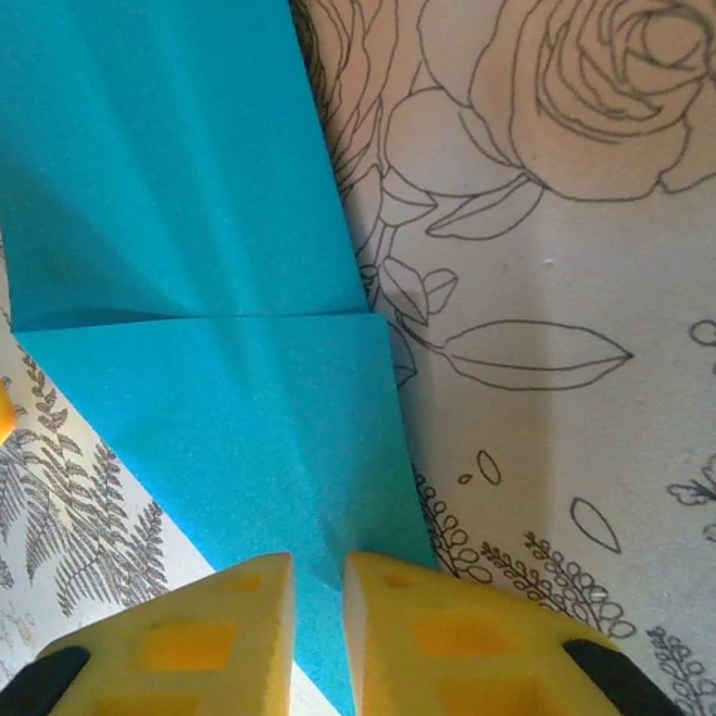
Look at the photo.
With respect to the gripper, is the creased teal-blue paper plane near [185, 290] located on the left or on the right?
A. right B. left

B

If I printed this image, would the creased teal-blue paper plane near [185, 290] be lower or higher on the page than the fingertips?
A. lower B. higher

B

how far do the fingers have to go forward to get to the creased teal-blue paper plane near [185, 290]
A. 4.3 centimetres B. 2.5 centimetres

B

